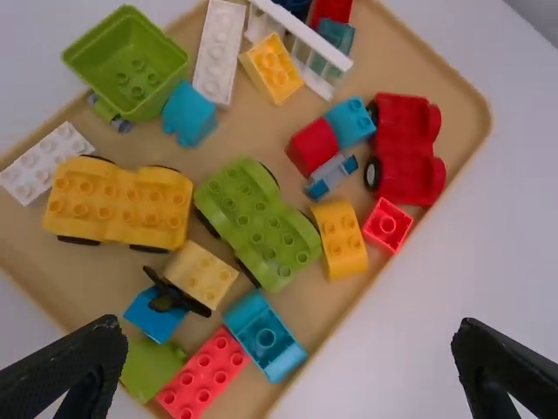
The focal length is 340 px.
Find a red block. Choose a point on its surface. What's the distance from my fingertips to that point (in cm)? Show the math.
Where the fingertips would meet: pixel (288, 336), depth ≈ 9.5 cm
Red block: pixel (220, 360), depth ≈ 24.0 cm
Forward = object depth − fingertip depth = 24.0 − 9.5 = 14.5 cm
Right of the fingertips ≈ -4.8 cm
Down from the fingertips ≈ 7.0 cm
Straight-line distance = √(forward² + right² + down²) = √(14.5² + (-4.8)² + 7.0²) = 16.8 cm
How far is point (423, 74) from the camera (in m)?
0.322
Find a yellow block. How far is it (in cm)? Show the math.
Location: (336, 217)
Opposite edges: (330, 200), (350, 274)
Apparent size = √((350 − 330)² + (274 − 200)²) = 77 px
Actual size ≈ 5.9 cm
Distance from the camera = focal length × actual size / apparent size = 340 × 5.9 / 77 = 26.1 cm
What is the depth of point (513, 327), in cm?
29.1
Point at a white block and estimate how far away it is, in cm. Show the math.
Location: (28, 178)
Opposite edges: (10, 192), (81, 135)
Apparent size = √((81 − 10)² + (192 − 135)²) = 91 px
Actual size ≈ 6.4 cm
Distance from the camera = focal length × actual size / apparent size = 340 × 6.4 / 91 = 23.9 cm
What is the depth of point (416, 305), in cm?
28.2
